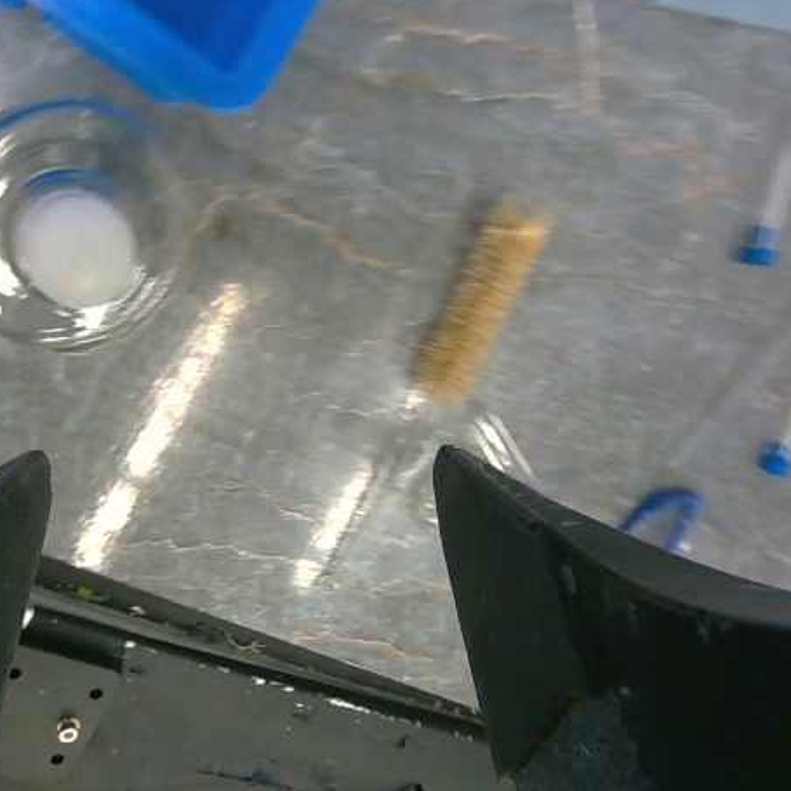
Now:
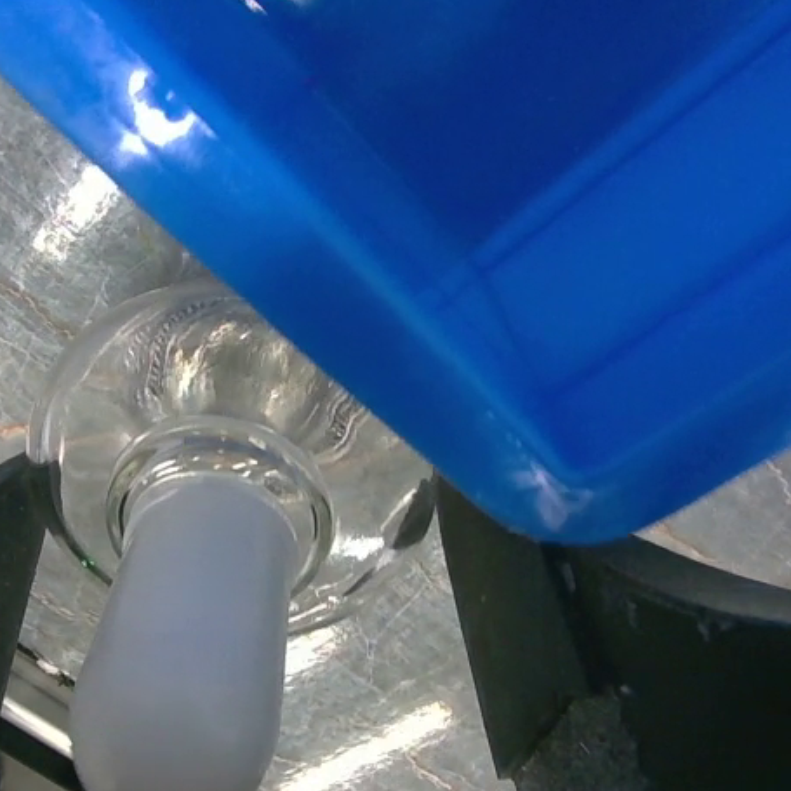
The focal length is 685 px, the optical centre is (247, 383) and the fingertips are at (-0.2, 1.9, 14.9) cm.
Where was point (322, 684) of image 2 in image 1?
[194, 460]
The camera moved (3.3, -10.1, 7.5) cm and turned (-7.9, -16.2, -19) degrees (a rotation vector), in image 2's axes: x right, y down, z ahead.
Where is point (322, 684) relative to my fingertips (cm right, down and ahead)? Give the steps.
Same point in image 1: (194, 460)
Lens distortion: small
Without the rotation = (194, 460) rotated by (7.9, 16.2, 19) degrees = (379, 377)
Disparity in y = 377 - 684 = -307 px
Pixels from centre = 377 - 383 = -6 px
Depth = (focal length * move down - pixels from centre * move ahead) / disparity = (685 * (-10.1) - (-6) * 7.5) / (-307) = (-6918.5 - (-45)) / (-307) = -6873.5 / (-307) = 22.4 cm
Right of the camera = (x - centre x) * depth / focal length = (322 - 247) * 22.4 / 685 = 2.5 cm
Down from the camera = (y - centre y) * depth / focal length = (684 - 383) * 22.4 / 685 = 9.8 cm
From the fingertips = (right, down, depth) - fingertips = (2.5, 9.8, 22.4) - (-0.2, 1.9, 14.9) = (2.7, 7.9, 7.5) cm
Between the fingers? no
